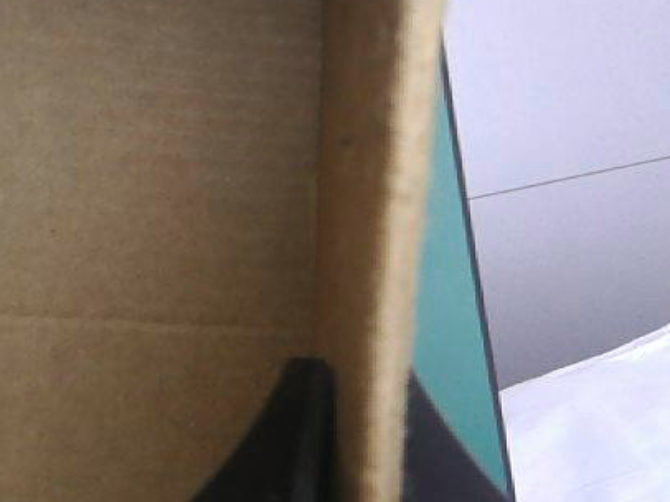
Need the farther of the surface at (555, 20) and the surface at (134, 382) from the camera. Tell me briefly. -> Farther: the surface at (555, 20)
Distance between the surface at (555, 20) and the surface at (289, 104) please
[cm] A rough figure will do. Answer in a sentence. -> That's roughly 41 centimeters.
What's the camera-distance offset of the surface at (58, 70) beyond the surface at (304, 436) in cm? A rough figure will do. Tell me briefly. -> Estimated 7 centimeters.
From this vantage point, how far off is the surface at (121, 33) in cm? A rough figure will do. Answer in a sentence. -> It's roughly 17 centimeters from the lens.
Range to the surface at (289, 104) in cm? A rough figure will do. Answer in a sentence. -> It's 17 centimeters away.
